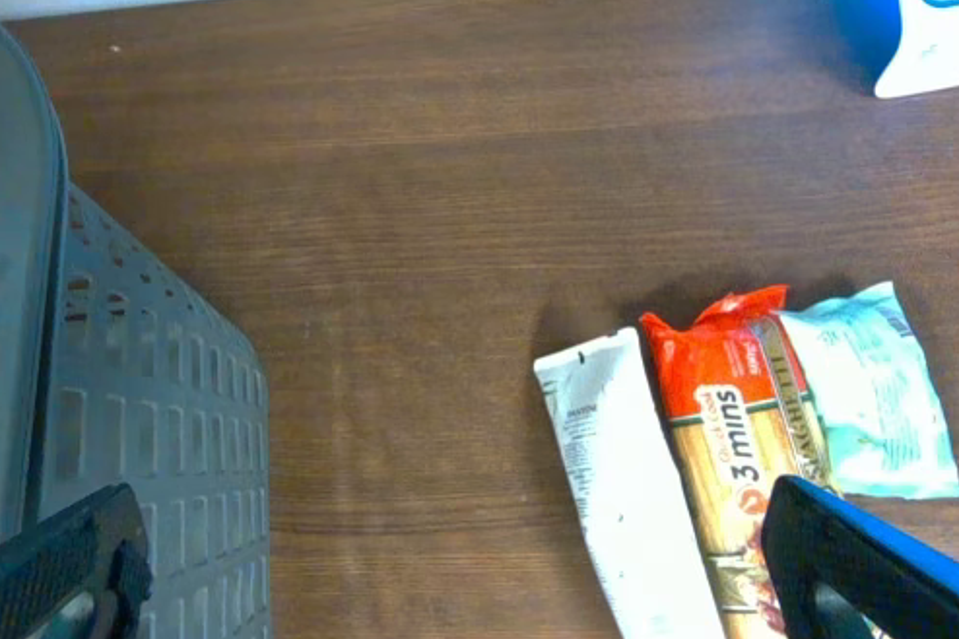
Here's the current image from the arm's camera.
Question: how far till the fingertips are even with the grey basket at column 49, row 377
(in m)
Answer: The forward offset of the grey basket at column 49, row 377 from the gripper's fingertips along the gripper's axis is 0.053 m.

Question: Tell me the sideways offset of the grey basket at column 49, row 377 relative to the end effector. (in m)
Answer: Centering the tool tip on the grey basket at column 49, row 377 calls for a sideways translation of 0.096 m to the left.

